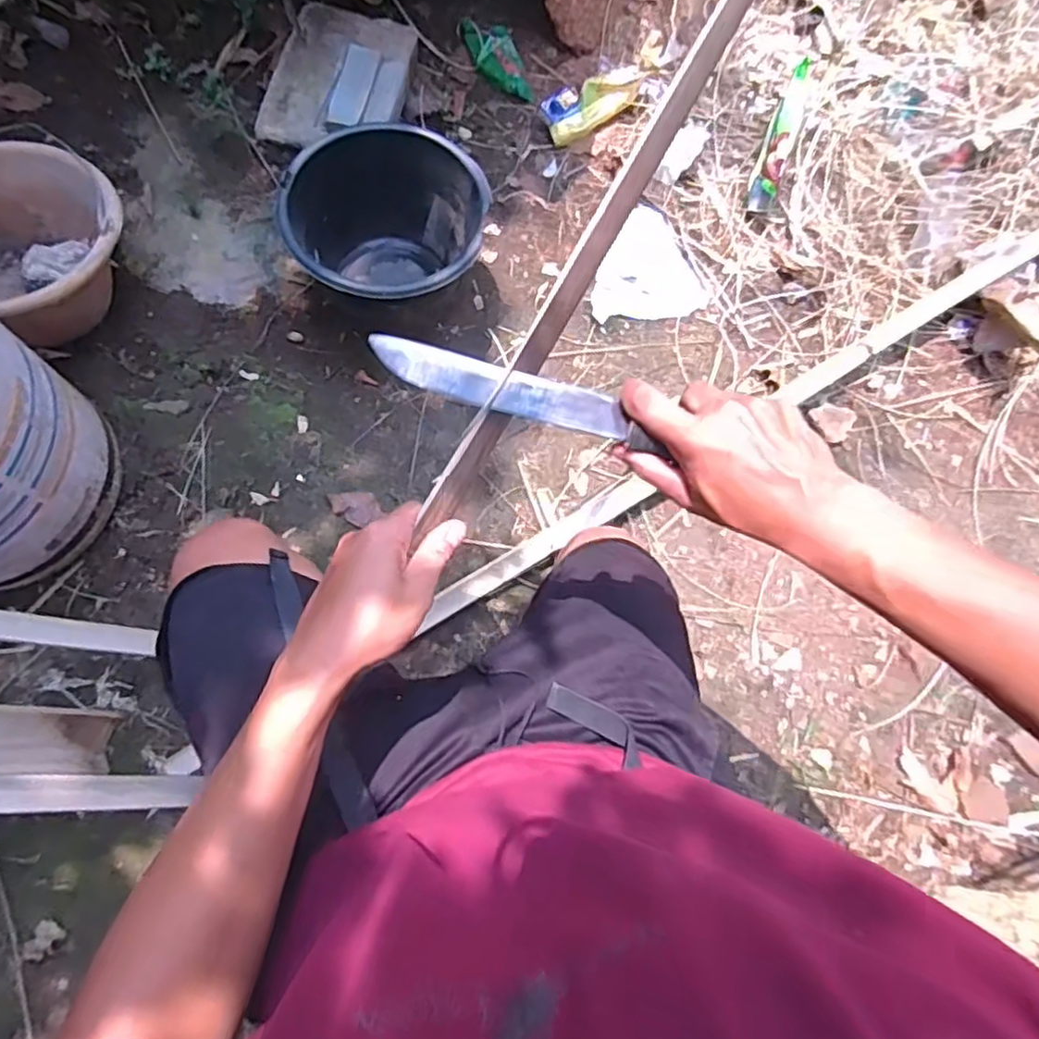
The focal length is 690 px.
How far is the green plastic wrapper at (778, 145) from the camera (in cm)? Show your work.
Opposite edges: (809, 57), (753, 215)
Real size ≈ 28.5 cm
Size in pixels = √((809 - 753)² + (215 - 57)²) = 168 px
Depth = focal length · real size / size in pixels = 690 · 28.5 / 168 = 117.1 cm
